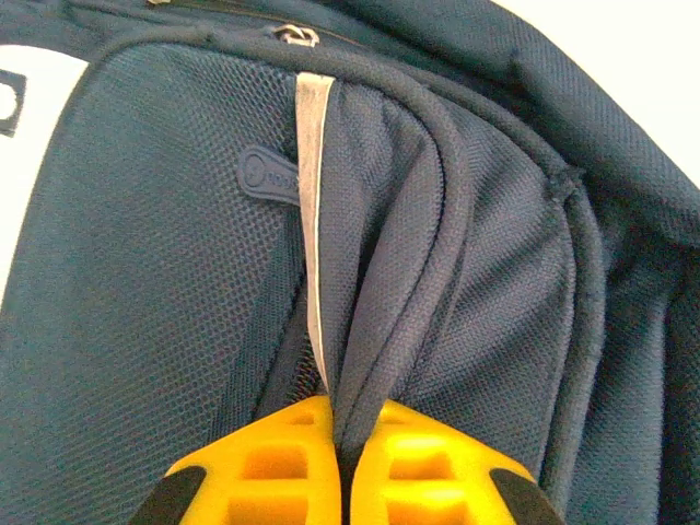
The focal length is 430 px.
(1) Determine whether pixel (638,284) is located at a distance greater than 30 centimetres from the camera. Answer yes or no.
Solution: No.
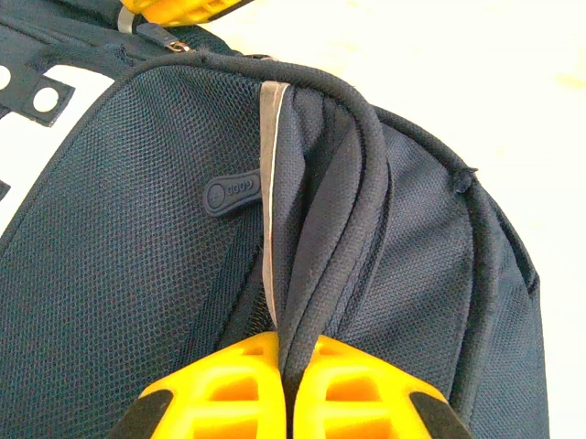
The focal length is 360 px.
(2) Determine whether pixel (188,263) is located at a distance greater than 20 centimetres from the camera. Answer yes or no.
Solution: No.
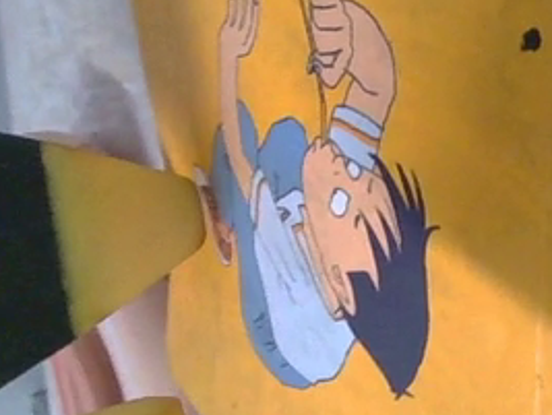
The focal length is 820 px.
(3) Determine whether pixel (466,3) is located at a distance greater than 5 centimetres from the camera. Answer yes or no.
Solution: Yes.
